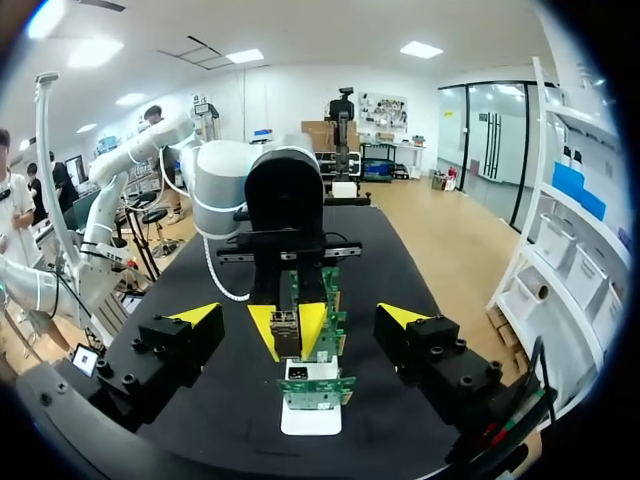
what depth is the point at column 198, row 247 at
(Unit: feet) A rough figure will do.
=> The point at column 198, row 247 sits about 2 feet away.
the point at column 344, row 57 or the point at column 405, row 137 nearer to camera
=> The point at column 344, row 57 is the nearer one.
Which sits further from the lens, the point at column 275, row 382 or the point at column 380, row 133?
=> That would be the point at column 380, row 133.
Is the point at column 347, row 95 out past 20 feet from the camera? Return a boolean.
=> False
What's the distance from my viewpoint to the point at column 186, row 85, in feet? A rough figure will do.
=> Around 11 feet.
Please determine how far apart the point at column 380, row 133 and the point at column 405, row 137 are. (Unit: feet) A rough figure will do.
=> Best guess: 2 feet.
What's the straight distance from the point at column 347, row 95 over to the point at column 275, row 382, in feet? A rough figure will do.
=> About 8 feet.
